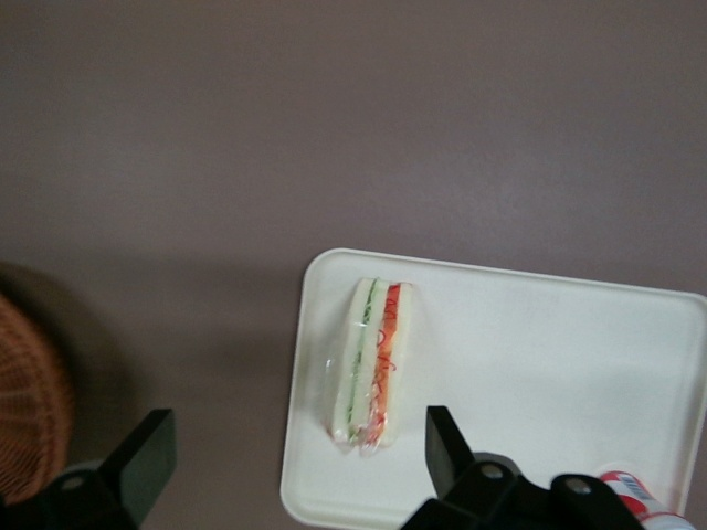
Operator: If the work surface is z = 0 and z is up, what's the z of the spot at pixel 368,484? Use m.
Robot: approximately 0.000 m
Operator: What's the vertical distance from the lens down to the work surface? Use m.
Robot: approximately 0.397 m
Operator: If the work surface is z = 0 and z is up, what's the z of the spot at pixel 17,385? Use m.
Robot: approximately 0.018 m
